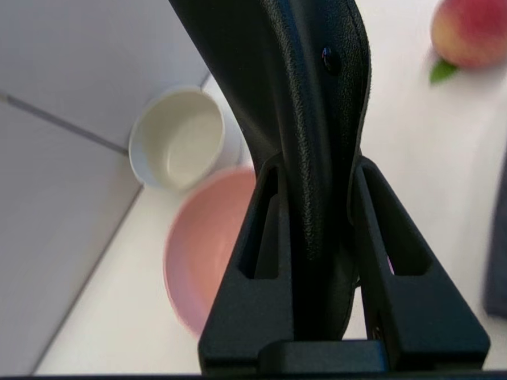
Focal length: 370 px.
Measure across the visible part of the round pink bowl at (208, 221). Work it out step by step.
Real size: about 12.7 cm
Edge pixels: (176, 312), (225, 170)
Size in pixels = sqrt((225 - 176)^2 + (312 - 170)^2) = 150 px
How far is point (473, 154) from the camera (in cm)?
33.5
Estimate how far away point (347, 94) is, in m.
0.10
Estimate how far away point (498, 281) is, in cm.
28.1
